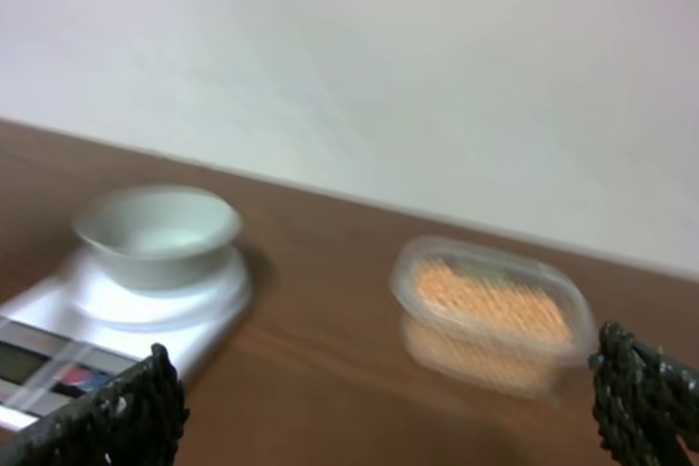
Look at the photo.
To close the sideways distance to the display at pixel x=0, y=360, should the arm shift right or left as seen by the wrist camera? left
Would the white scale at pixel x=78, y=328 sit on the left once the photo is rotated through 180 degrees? no
